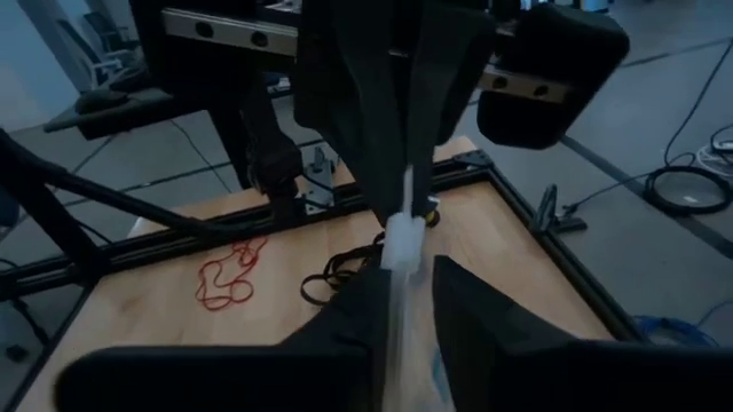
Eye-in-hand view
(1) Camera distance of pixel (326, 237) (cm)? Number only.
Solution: 63.1
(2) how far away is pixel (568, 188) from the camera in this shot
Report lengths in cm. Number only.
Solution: 175.7
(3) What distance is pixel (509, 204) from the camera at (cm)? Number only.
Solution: 60.3
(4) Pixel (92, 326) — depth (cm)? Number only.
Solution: 56.3
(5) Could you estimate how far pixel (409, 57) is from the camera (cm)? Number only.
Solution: 14.9
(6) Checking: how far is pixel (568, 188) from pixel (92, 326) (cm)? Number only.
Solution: 184.2
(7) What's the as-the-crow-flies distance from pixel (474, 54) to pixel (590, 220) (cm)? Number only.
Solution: 168.7
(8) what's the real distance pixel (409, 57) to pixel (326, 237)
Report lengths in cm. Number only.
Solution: 50.3
